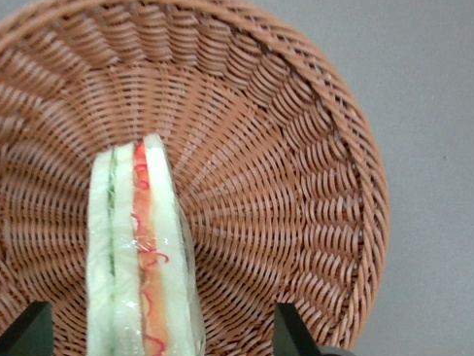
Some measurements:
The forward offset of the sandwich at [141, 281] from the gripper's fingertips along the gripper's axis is 2cm.
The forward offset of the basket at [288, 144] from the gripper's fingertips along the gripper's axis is 11cm.
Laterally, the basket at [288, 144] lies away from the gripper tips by 8cm to the right.
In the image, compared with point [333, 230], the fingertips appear lower.
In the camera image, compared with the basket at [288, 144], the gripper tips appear lower.
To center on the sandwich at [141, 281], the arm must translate left.
